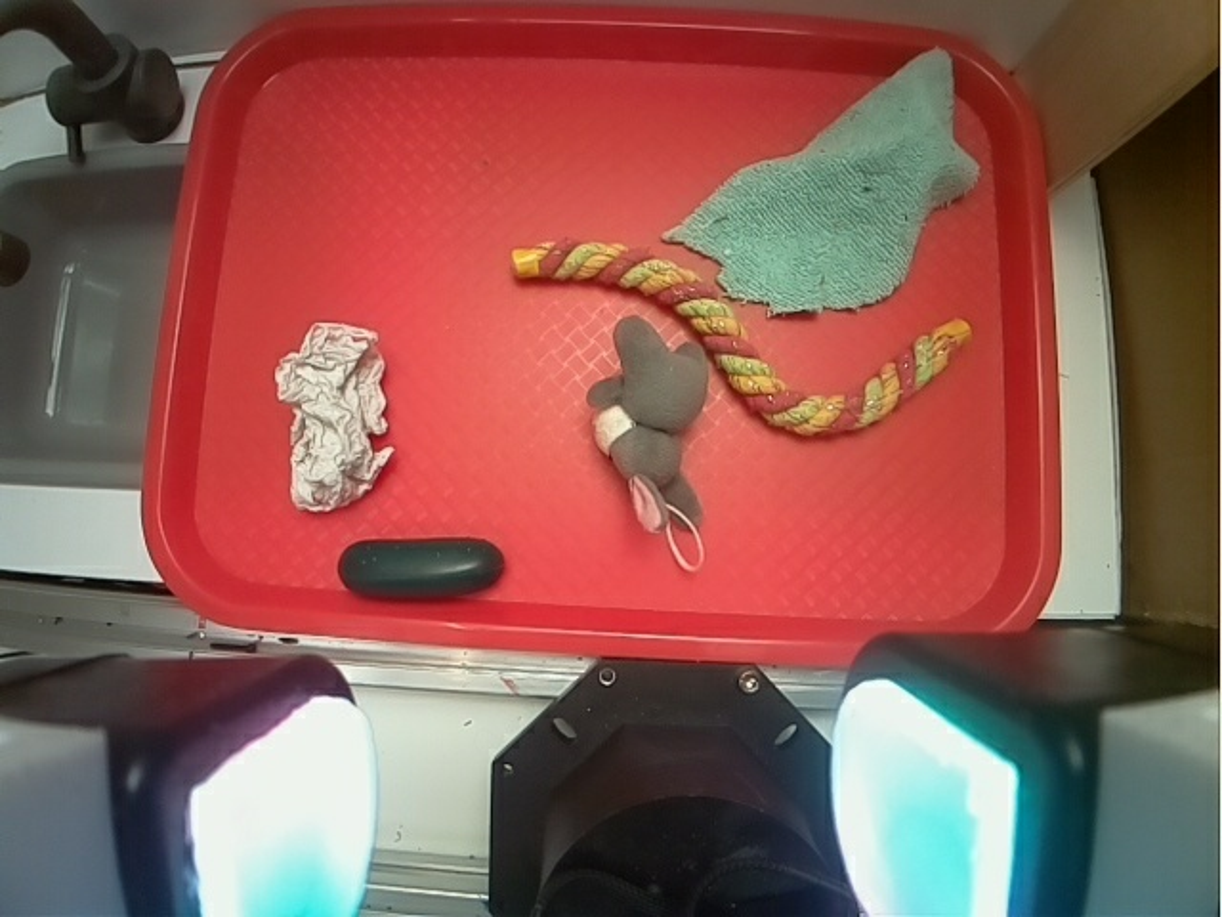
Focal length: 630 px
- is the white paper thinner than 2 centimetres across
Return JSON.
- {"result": false}
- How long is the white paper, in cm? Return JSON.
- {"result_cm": 7.7}
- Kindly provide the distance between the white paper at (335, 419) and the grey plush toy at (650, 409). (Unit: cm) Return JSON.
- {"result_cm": 12.8}
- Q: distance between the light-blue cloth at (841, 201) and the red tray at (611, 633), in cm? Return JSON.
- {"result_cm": 22.3}
